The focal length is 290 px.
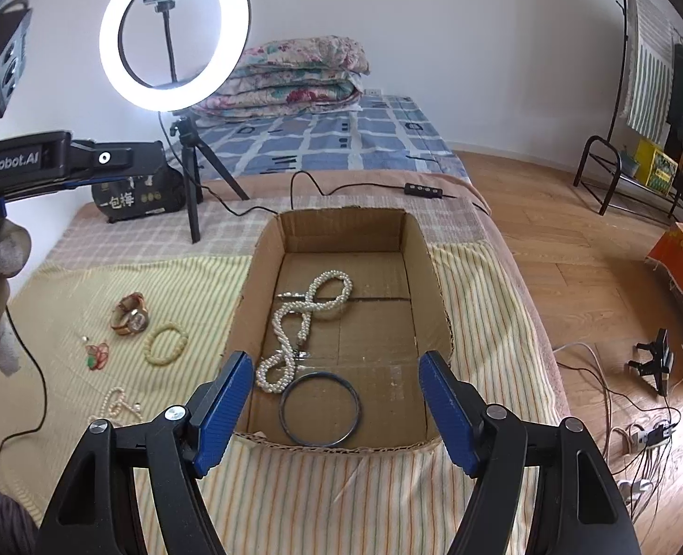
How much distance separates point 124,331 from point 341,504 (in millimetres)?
316

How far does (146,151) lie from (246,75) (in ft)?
3.479

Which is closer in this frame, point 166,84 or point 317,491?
point 317,491

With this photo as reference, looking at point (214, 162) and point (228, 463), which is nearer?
point (228, 463)

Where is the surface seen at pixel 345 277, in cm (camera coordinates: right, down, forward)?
(0.5, 0.0, 32.4)

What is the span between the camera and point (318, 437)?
212 mm

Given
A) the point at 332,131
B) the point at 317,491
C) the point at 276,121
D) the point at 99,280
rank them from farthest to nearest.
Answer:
the point at 276,121 → the point at 332,131 → the point at 99,280 → the point at 317,491

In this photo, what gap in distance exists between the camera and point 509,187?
1.197m

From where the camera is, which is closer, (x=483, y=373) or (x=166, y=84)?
(x=483, y=373)

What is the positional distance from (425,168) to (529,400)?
52.7 cm

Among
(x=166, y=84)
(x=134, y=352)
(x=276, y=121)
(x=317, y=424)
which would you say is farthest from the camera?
(x=276, y=121)

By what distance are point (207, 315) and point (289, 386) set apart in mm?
143

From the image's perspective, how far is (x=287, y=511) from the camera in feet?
0.560

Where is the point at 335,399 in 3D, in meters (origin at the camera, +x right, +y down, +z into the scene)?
(-0.005, 0.105, 0.235)

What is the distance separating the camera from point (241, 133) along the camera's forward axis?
0.861 meters

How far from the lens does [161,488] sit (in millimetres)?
42

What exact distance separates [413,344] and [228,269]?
0.249 meters

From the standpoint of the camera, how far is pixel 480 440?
6.5cm

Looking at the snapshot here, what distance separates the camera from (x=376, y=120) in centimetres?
91.1

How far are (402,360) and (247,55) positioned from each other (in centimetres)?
113.7

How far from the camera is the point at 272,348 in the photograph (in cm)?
27.3

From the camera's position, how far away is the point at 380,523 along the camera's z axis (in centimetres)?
16.2

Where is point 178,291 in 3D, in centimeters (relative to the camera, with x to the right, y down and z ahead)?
(-21.5, 1.9, 33.9)
